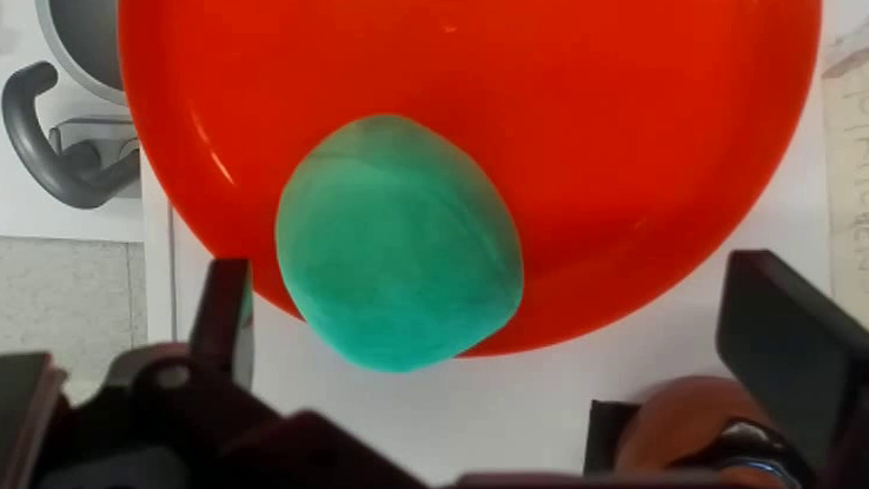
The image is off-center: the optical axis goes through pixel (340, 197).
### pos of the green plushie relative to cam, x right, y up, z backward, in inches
(0.6, -0.7, -7.7)

